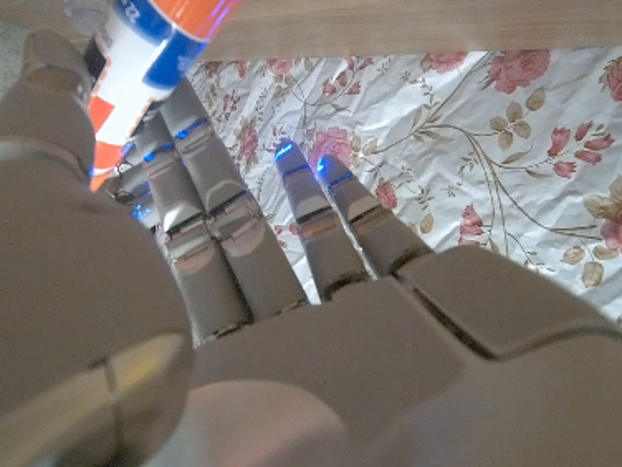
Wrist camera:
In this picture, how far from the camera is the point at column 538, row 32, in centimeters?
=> Measured from the camera, the point at column 538, row 32 is 40.3cm away.
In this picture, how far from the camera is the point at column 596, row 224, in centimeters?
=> Measured from the camera, the point at column 596, row 224 is 41.4cm away.
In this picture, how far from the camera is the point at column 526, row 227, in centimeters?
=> Measured from the camera, the point at column 526, row 227 is 45.0cm away.
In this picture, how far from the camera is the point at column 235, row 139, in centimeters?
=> Measured from the camera, the point at column 235, row 139 is 73.7cm away.
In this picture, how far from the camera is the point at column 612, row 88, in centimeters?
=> Measured from the camera, the point at column 612, row 88 is 41.4cm away.
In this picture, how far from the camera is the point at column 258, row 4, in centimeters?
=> Measured from the camera, the point at column 258, row 4 is 41.9cm away.
